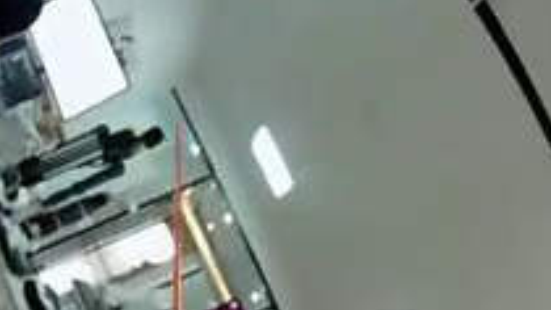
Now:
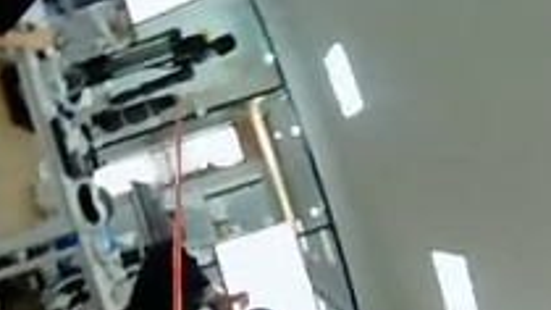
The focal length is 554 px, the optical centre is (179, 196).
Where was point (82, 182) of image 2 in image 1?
[27, 279]
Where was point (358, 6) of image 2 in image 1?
[281, 85]
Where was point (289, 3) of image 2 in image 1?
[213, 92]
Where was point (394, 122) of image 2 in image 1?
[327, 193]
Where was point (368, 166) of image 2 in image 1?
[305, 243]
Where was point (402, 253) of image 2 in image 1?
out of view
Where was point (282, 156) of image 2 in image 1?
[216, 245]
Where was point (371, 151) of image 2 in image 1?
[306, 227]
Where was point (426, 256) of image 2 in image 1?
out of view
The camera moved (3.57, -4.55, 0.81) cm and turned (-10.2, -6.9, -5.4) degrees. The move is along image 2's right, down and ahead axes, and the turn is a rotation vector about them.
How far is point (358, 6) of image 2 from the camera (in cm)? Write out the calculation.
In image 1: (281, 85)
Lens distortion: too large to triangulate
Estimated depth: about 369.7 cm
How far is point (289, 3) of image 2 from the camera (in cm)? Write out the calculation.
In image 1: (213, 92)
Lens distortion: too large to triangulate
Estimated depth: about 556.7 cm
